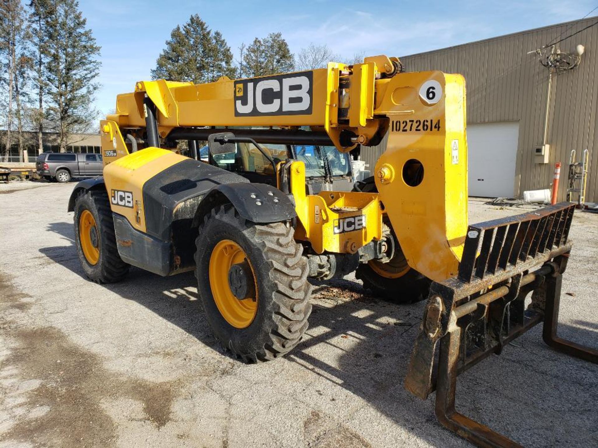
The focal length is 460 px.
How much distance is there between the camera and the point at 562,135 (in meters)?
15.0

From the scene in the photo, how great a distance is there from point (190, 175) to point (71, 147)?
45.8m

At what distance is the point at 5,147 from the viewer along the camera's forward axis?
133ft

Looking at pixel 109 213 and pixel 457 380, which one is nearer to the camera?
pixel 457 380

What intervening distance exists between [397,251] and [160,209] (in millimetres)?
2405

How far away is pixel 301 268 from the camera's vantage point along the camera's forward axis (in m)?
3.46

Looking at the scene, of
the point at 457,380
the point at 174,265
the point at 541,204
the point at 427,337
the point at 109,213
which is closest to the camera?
the point at 427,337

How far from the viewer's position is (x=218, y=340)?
401 centimetres

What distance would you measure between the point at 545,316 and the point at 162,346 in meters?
3.34

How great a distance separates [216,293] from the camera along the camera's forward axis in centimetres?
403

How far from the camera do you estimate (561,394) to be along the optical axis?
327 cm

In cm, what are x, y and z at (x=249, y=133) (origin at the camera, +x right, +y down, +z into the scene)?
(-50, -92, 466)

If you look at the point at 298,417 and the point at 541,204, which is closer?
the point at 298,417

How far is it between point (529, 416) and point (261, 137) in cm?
322

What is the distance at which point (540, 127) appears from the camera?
50.5ft

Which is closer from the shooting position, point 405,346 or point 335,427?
point 335,427

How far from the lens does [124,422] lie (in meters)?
3.01

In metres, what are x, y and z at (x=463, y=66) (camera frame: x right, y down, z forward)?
(6.18, -5.93, 17.28)

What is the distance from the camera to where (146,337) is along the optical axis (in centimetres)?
436

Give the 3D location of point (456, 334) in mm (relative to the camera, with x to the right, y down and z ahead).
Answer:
(946, 665, 2768)

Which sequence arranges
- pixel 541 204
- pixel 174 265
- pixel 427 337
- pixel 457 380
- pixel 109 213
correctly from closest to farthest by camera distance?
pixel 427 337
pixel 457 380
pixel 174 265
pixel 109 213
pixel 541 204

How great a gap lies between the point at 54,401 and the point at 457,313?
283 centimetres

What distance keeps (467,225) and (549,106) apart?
1451 cm
